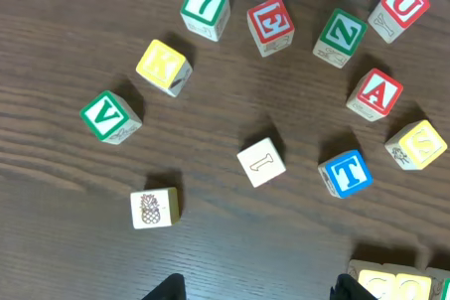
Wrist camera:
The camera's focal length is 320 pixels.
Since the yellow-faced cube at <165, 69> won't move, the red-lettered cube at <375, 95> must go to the left in the image to meet it.
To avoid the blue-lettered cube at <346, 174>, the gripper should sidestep left.
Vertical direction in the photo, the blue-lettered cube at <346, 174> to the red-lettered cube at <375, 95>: up.
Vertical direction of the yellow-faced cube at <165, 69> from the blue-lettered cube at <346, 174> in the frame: up
